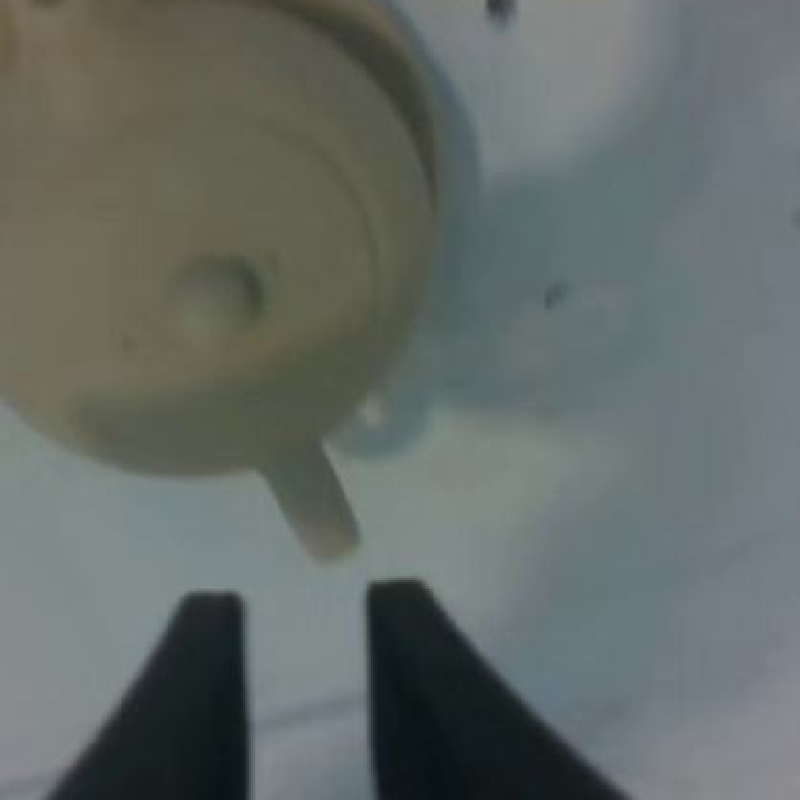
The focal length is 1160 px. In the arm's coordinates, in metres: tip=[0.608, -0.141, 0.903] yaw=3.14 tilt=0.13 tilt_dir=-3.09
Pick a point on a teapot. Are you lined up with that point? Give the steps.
Teapot: at (178, 245)
Going straight down, the gripper lands at: (191, 354)
Offset right in the image ≈ -0.002 m
Offset up in the image ≈ 0.017 m
Image right, in the arm's axes = (cos(yaw), sin(yaw)) = (cos(3.14), sin(3.14)) = (-1.000, 0.002)
Image up, in the arm's axes = (-sin(yaw), cos(yaw)) = (-0.002, -1.000)
Move = offset right · image right + offset up · image up = -0.002 · (-1.000, 0.002) + 0.017 · (-0.002, -1.000) = (0.002, -0.017) m
Goal = tip + move = (0.608, -0.141) + (0.002, -0.017) = (0.610, -0.158) m
Distance to move = √(0.002² + (-0.017)²) = 0.017 m
Lined up (within 0.02 m)? 0.017 < 0.02, so yes
